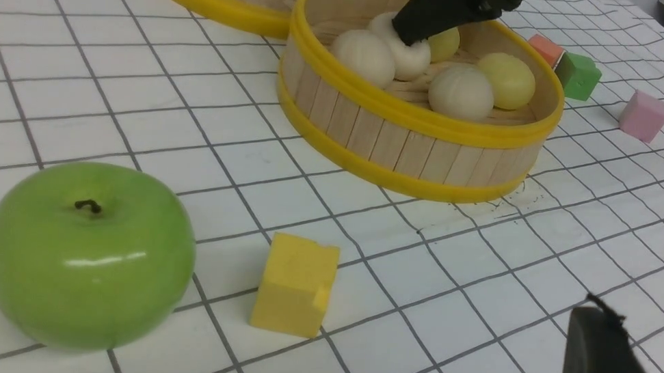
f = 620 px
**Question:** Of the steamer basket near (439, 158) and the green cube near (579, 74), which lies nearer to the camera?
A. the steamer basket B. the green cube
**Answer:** A.

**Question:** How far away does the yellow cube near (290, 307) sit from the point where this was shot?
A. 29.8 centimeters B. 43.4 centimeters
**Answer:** A.

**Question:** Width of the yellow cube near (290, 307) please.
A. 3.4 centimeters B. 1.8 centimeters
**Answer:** A.

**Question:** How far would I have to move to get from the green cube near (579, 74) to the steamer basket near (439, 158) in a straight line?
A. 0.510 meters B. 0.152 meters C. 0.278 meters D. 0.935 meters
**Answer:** C.

